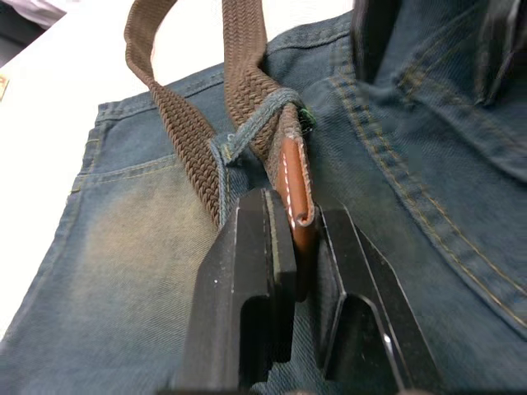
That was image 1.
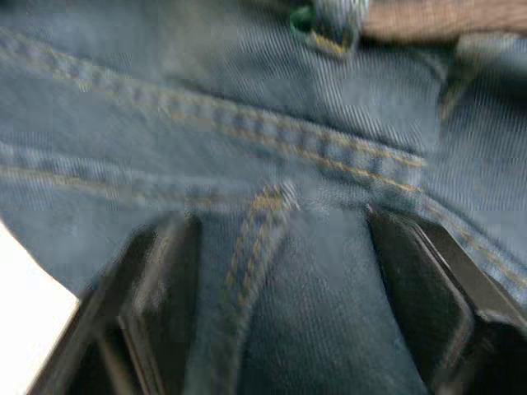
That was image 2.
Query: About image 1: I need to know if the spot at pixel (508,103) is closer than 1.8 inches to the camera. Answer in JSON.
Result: {"result": false}
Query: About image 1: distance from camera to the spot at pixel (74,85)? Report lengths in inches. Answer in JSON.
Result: {"result_in": 14.9}
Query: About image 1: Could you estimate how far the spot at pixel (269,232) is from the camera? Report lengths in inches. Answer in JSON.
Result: {"result_in": 2.8}
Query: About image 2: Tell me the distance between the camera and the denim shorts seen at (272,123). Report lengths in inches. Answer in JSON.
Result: {"result_in": 4.0}
